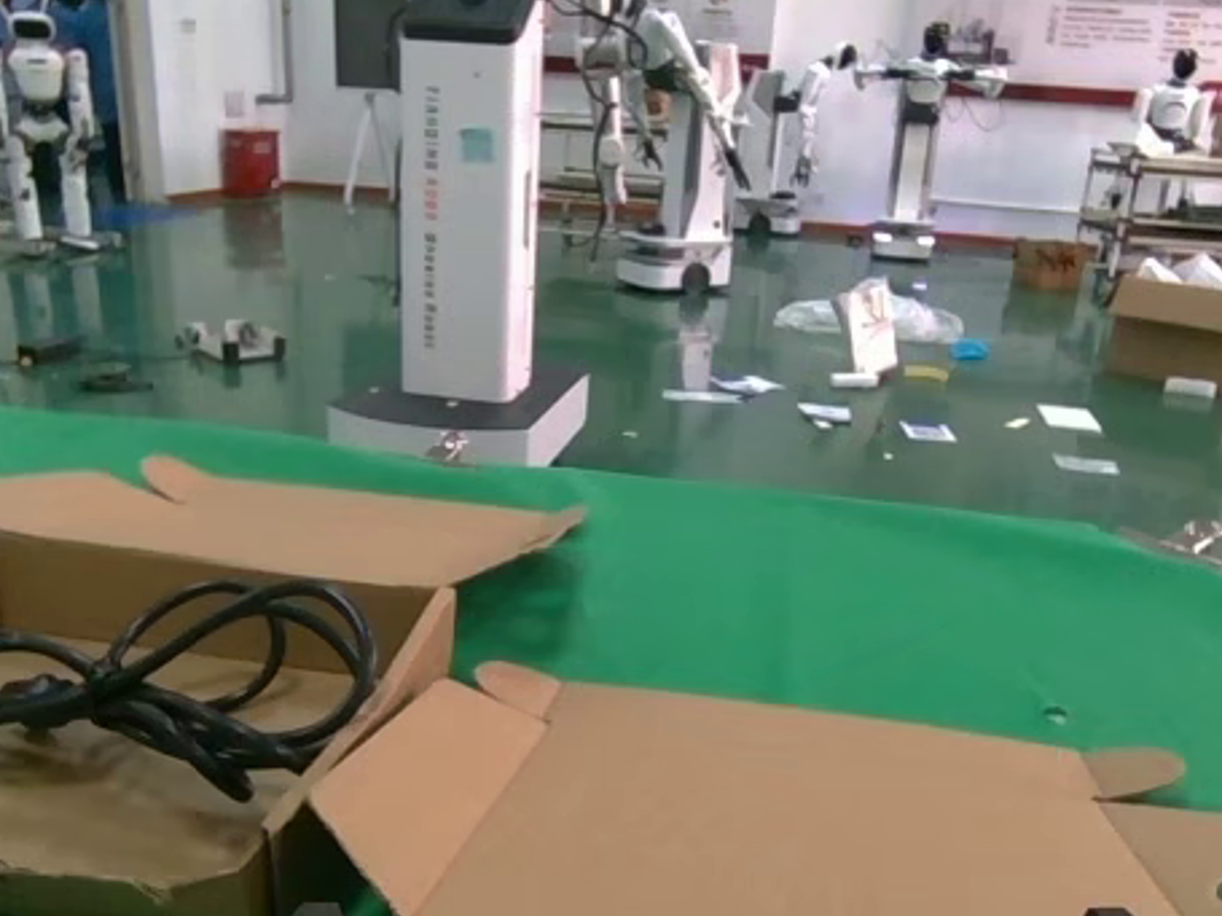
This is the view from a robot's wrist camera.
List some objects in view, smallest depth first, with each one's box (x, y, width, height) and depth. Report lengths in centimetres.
1. clear plastic bag: [773, 293, 191, 51]; 489.1 cm
2. white humanoid robot: [1133, 48, 81, 105]; 544.8 cm
3. white humanoid robot: [854, 21, 153, 240]; 623.4 cm
4. white humanoid robot: [733, 43, 126, 193]; 636.1 cm
5. red bin: [223, 129, 59, 70]; 697.9 cm

